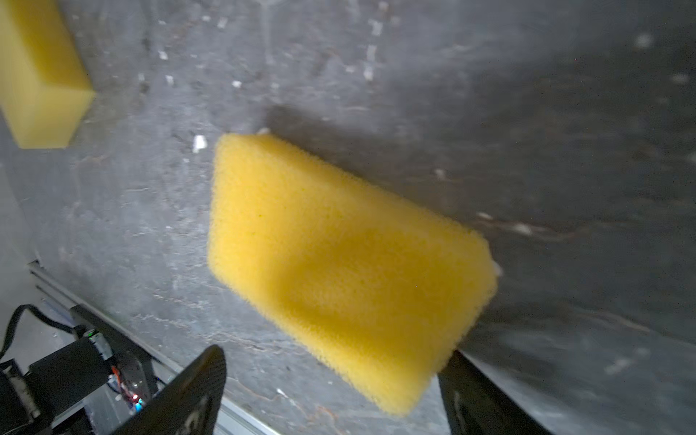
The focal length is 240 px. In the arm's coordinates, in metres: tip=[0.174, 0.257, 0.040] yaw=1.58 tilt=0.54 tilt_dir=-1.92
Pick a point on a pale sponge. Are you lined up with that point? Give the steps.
Pale sponge: pixel (363, 272)
Where the gripper would land: (361, 309)
Offset right in the picture ~ 0.010 m
Offset up in the picture ~ 0.035 m
Picture right, in the arm's axes = (cos(yaw), sin(yaw)) = (cos(1.58), sin(1.58)) = (-0.009, 1.000)
Picture up, in the arm's axes = (-sin(yaw), cos(yaw)) = (-1.000, -0.009)
Move = offset right * picture right + offset up * picture up = 0.010 * (-0.009, 1.000) + 0.035 * (-1.000, -0.009) = (-0.035, 0.010) m
Target = tip + move = (0.174, 0.257) + (-0.035, 0.010) = (0.139, 0.267) m
Length of the move = sqrt((-0.035)**2 + 0.010**2) = 0.036 m
Lined up (within 0.02 m)? 0.036 >= 0.02, so no
